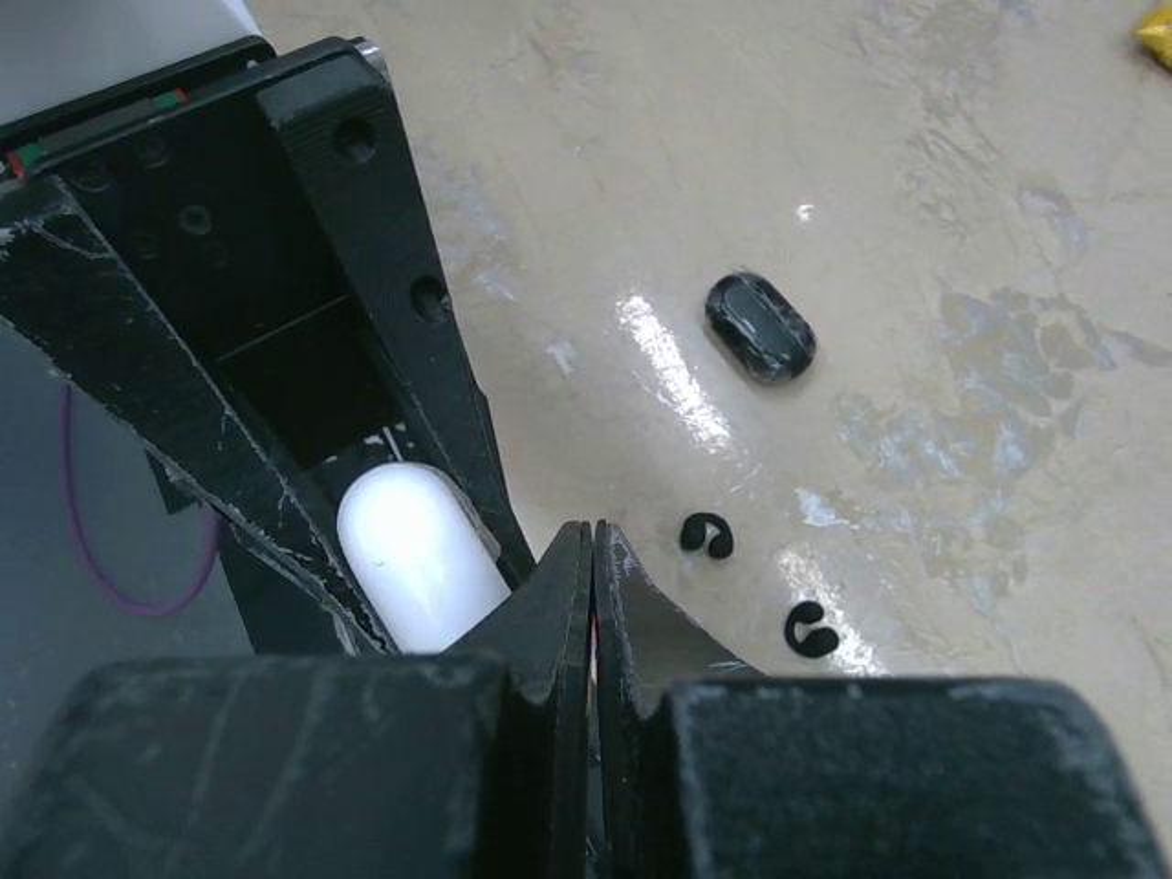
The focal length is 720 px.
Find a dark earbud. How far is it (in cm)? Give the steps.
Location: (819, 641)
Opposite edges: (795, 607), (821, 656)
Apparent span = √((821 − 795)² + (656 − 607)²) = 55 px
Physical span ≈ 2.5 cm
Distance = focal length × physical span / apparent span = 720 × 2.5 / 55 = 32.7 cm
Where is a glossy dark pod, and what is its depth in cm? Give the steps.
Location: (755, 321)
Opposite edges: (720, 280), (799, 372)
Apparent span = √((799 − 720)² + (372 − 280)²) = 121 px
Physical span ≈ 6.4 cm
Distance = focal length × physical span / apparent span = 720 × 6.4 / 121 = 38.1 cm
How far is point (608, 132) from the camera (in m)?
0.443
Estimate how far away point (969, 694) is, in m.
0.033
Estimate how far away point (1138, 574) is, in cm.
33.7
